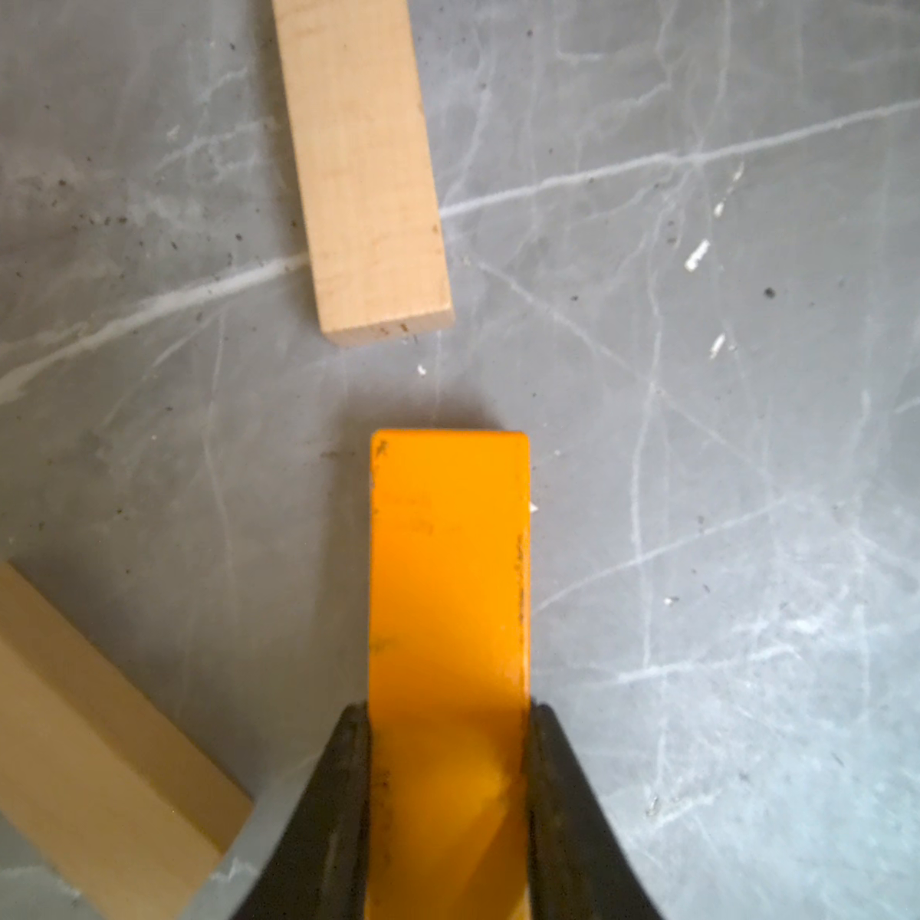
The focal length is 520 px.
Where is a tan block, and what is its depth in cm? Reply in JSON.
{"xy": [363, 168], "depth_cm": 9.3}
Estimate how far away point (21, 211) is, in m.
0.113
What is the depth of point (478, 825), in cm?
8.4
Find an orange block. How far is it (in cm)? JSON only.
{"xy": [447, 575], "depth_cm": 8.7}
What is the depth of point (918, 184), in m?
0.096
